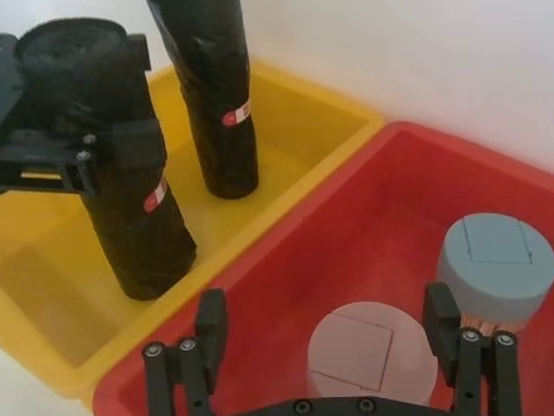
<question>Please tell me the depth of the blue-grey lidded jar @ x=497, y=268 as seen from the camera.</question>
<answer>0.194 metres</answer>
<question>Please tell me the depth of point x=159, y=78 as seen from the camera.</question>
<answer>0.364 metres</answer>
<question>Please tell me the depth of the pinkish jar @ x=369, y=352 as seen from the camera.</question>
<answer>0.177 metres</answer>
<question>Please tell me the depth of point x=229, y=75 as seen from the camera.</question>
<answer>0.286 metres</answer>
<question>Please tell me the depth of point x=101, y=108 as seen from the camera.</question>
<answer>0.192 metres</answer>
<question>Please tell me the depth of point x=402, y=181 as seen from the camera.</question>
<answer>0.309 metres</answer>
